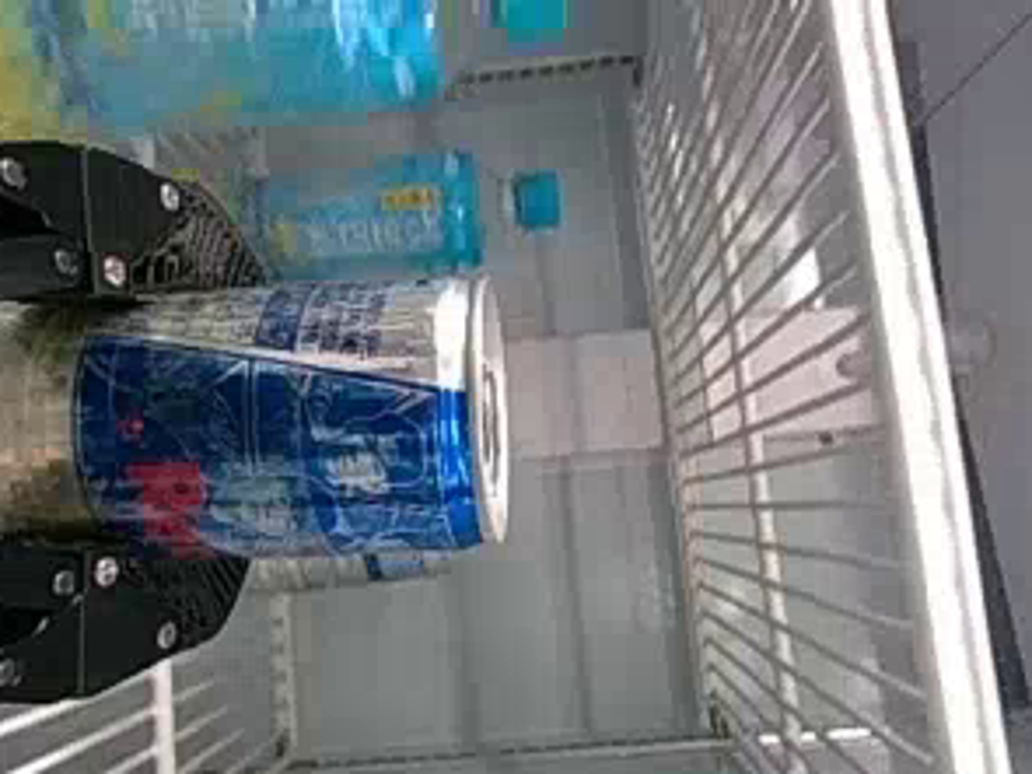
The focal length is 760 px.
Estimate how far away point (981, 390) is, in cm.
48.2
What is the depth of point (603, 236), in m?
0.556
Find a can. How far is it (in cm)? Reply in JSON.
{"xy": [243, 422], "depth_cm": 12.4}
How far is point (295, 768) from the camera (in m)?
0.493
